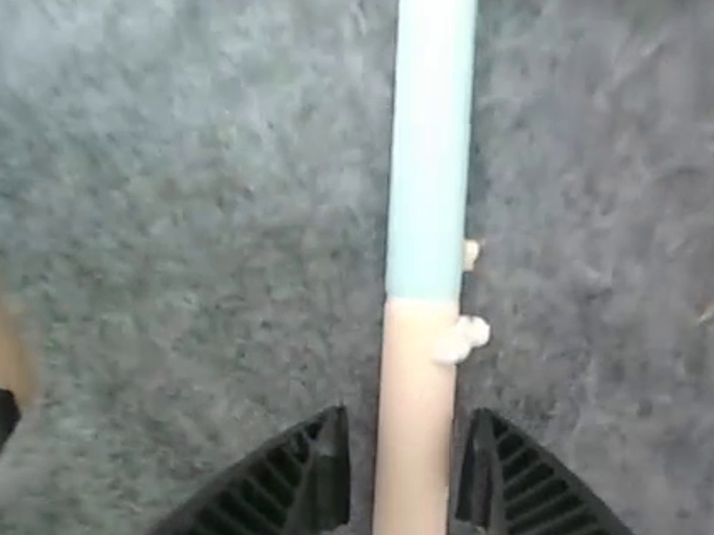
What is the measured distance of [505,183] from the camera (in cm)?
12.6

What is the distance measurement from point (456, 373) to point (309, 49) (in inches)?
2.46

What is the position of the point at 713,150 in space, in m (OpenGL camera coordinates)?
(0.059, 0.020, -0.124)

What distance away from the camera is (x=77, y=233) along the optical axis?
13.4 cm

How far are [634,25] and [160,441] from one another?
106 mm

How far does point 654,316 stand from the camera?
124 millimetres

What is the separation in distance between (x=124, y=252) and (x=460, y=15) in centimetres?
6.8

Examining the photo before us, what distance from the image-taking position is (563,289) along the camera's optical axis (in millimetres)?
125

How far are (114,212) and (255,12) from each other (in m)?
0.04

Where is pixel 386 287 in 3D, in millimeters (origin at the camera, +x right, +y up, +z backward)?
(5, -3, -127)

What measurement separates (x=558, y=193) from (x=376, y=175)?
3.1 cm

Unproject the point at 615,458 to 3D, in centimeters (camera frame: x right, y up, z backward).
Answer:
(4.4, -3.3, -12.5)

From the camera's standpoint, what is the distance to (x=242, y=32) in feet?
0.45

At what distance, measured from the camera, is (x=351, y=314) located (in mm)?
128

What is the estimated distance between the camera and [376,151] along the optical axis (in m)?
0.13

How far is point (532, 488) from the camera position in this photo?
104 mm

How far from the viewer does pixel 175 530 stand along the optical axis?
0.10 metres

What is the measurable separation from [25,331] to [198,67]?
5.4 centimetres
